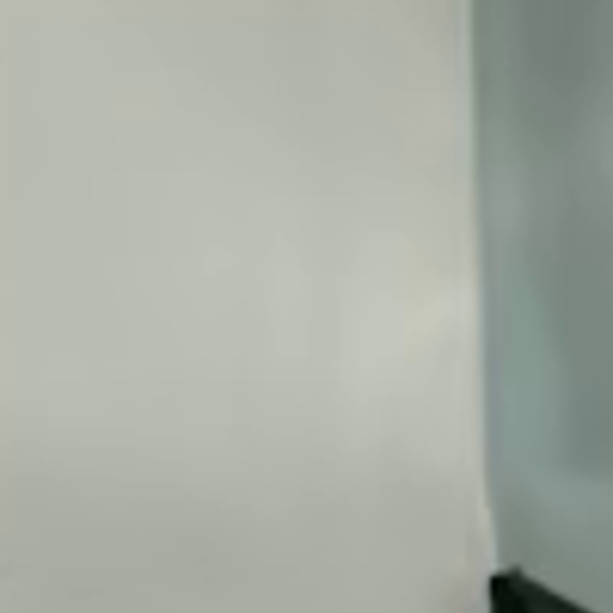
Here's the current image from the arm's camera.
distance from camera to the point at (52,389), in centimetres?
25.4 cm.
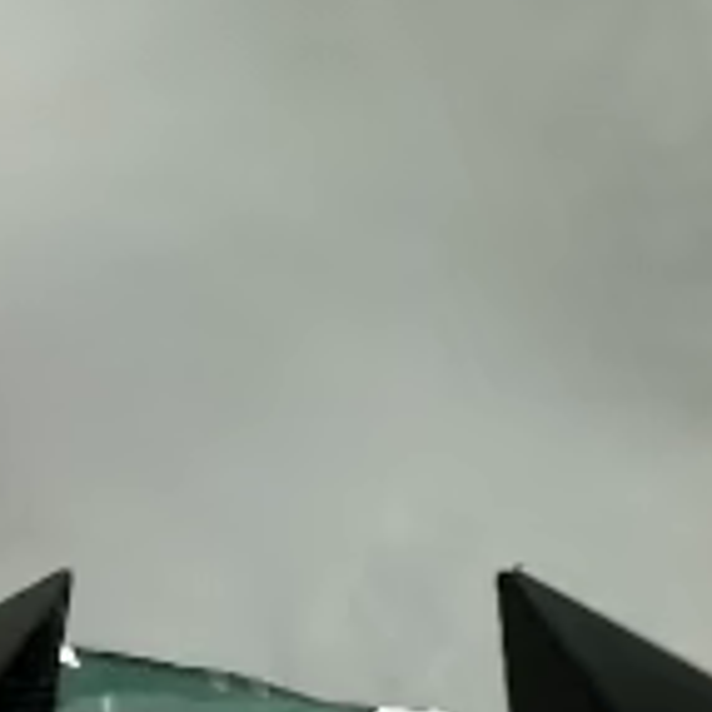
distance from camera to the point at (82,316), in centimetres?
32.7 cm.
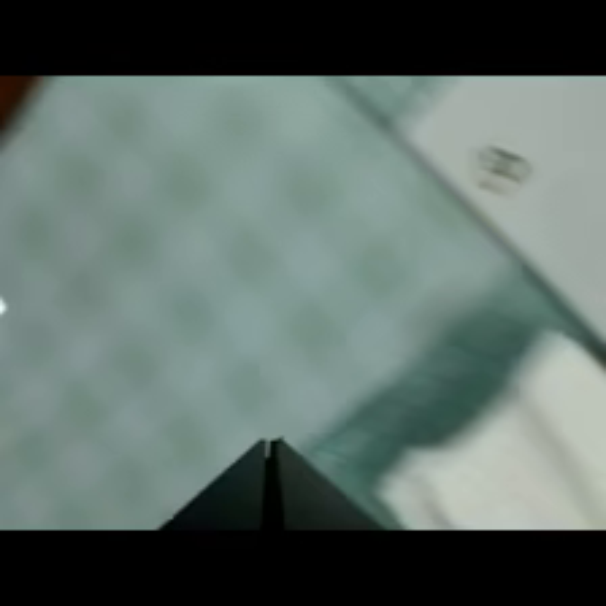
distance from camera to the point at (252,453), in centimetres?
18.3 cm.
